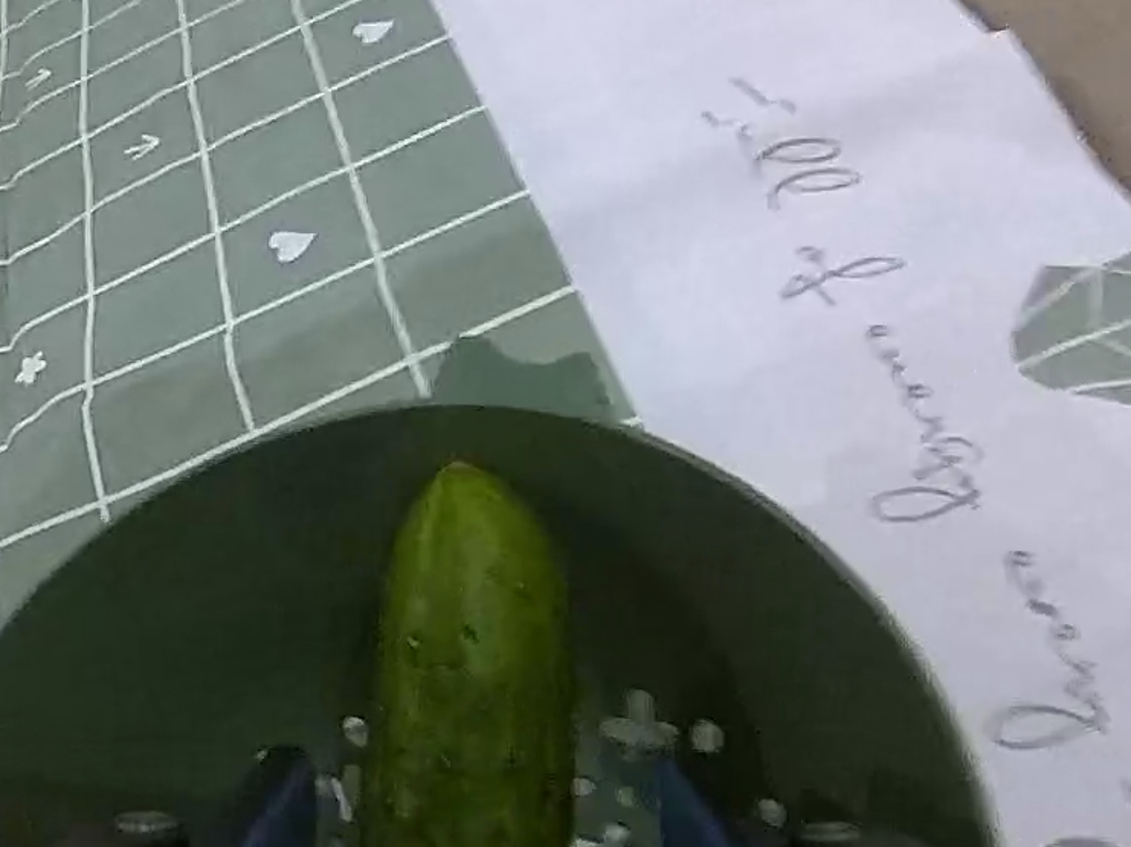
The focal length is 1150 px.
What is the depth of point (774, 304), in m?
0.28
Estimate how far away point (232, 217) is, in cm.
36.7
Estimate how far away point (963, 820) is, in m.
0.14
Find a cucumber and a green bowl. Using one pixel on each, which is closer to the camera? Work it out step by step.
Cucumber: pixel (461, 823), depth: about 18.7 cm
Green bowl: pixel (206, 631), depth: about 22.8 cm
Compare the depths: 18.7 < 22.8
Closer: cucumber
